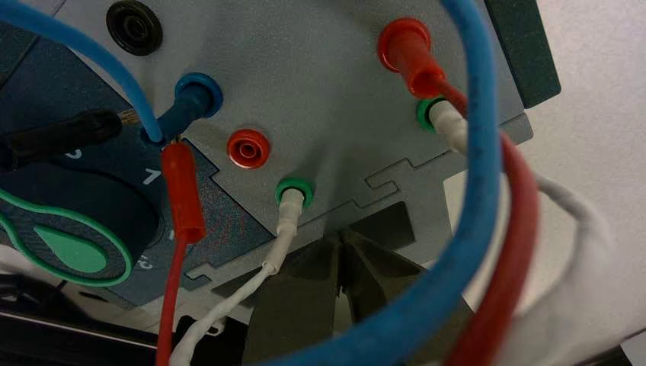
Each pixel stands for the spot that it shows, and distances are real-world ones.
Say how far the point at x=436, y=233 is from the point at x=289, y=145.
Answer: 6.9 centimeters
Can you measure the point at x=214, y=140 to the point at x=568, y=26?
Answer: 12.3 centimeters
Could you work out the distance between the point at x=196, y=25 and the point at x=388, y=50?
Answer: 5.2 centimeters
I'd like the distance from the camera to the point at x=388, y=50.
Answer: 8.5 centimeters
Is distance camera to the point at x=196, y=25 smaller than 21 centimeters? (yes/no)
Answer: yes
which is nearer, the point at x=70, y=96 or the point at x=436, y=233
Answer: the point at x=70, y=96
